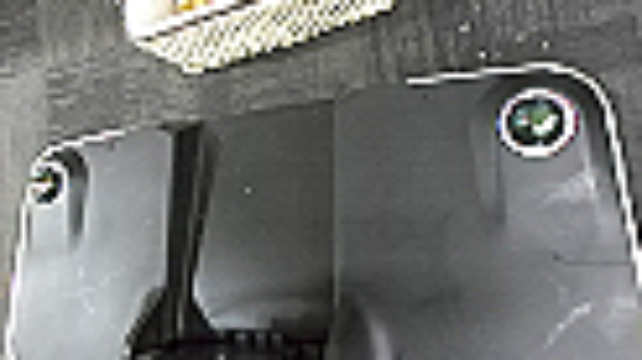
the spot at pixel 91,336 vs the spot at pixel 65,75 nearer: The spot at pixel 91,336.
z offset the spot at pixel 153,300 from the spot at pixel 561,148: 11 centimetres.
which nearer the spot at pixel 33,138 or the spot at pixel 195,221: The spot at pixel 195,221.
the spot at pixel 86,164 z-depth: 54 centimetres.
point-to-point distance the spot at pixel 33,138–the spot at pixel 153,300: 68 centimetres.
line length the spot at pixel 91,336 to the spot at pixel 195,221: 17 centimetres.
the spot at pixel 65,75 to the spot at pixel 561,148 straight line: 93 centimetres.
